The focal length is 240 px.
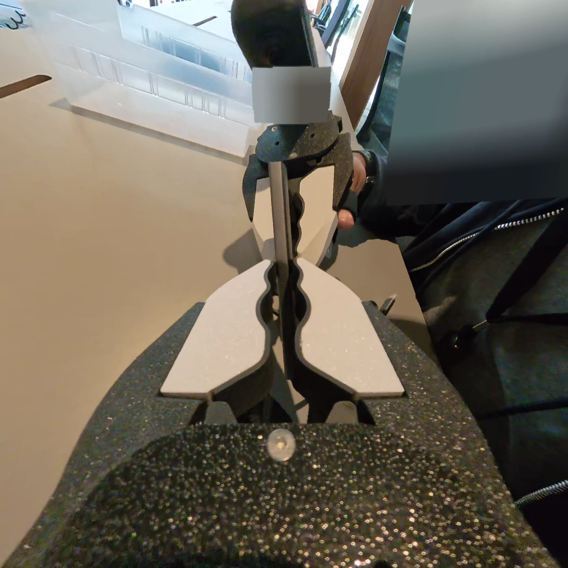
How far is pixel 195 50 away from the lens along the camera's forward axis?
1.433 feet

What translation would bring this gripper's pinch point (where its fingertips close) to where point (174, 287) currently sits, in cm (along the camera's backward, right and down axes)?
(-8.0, -10.1, 1.5)

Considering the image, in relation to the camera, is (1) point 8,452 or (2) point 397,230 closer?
(1) point 8,452

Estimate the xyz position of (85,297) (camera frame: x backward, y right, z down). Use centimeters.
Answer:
(-19.5, -16.2, 1.1)

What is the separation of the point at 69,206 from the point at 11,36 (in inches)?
19.85

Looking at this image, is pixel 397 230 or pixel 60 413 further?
pixel 397 230

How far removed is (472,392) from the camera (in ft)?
0.715

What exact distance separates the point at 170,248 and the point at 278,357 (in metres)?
0.156

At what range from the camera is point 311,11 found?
3911mm

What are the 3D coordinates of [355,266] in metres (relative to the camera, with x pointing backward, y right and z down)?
(-0.308, 0.093, -0.022)

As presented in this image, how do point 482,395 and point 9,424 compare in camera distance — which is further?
point 482,395

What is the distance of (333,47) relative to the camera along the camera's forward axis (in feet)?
8.417

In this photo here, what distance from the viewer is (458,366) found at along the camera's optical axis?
0.776 feet

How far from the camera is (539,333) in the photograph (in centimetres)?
18.0

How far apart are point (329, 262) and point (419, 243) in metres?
0.130

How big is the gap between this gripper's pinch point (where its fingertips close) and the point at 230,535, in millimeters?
117

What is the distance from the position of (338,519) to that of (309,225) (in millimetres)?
153

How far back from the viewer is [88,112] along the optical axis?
1.171 ft

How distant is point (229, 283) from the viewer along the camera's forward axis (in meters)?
0.105

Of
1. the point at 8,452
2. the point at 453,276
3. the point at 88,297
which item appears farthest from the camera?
the point at 453,276

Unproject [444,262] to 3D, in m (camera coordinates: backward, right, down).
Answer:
(-0.269, 0.181, -0.024)

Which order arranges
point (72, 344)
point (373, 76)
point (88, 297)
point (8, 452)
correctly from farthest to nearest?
point (373, 76) > point (88, 297) > point (72, 344) > point (8, 452)

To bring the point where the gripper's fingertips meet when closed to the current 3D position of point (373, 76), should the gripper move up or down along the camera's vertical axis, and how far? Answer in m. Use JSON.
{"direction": "up", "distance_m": 1.158}

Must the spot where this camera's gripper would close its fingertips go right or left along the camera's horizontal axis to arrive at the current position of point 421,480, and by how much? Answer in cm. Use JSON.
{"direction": "right", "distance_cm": 2.6}

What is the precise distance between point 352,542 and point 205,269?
0.762 ft

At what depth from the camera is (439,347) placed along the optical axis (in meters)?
0.259
